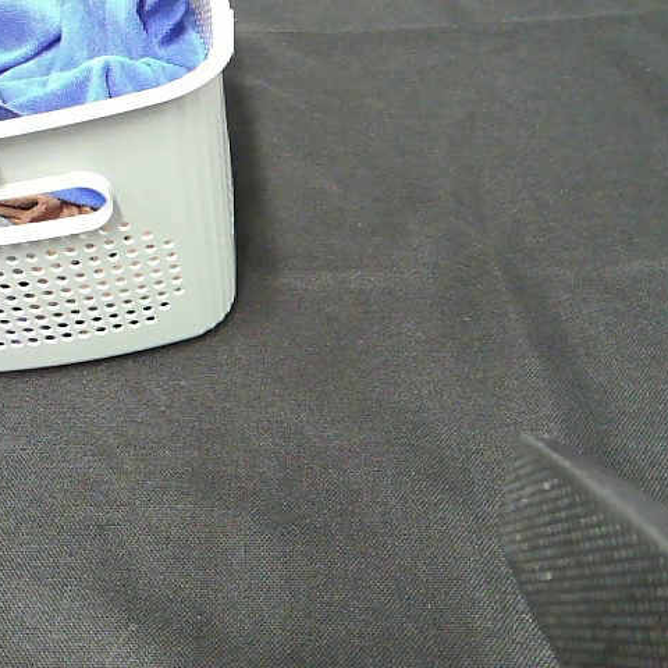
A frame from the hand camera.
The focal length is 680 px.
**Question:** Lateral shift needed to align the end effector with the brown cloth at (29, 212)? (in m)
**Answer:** Maybe 0.13 metres left.

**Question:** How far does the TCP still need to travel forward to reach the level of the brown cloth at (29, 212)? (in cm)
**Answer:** Looks like 36 centimetres.

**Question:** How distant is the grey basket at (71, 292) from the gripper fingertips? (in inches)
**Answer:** 11 inches away.

